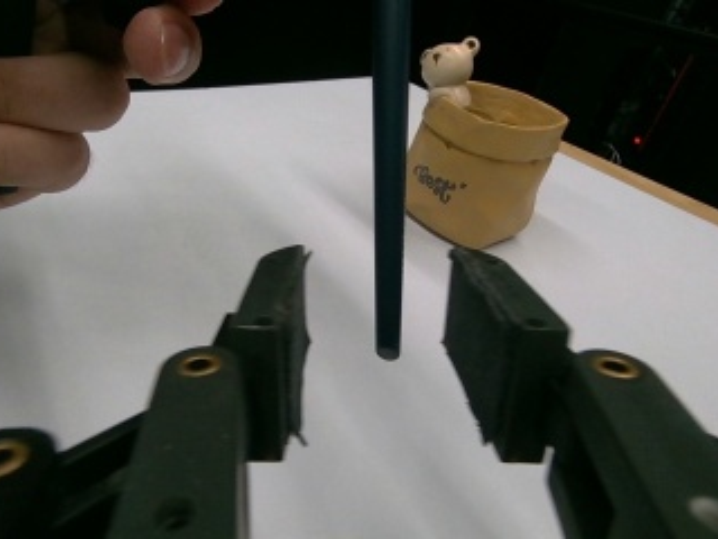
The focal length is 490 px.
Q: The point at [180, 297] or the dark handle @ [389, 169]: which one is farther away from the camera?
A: point at [180, 297]
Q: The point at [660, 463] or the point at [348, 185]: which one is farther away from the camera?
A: point at [348, 185]
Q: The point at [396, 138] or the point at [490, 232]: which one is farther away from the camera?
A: point at [490, 232]
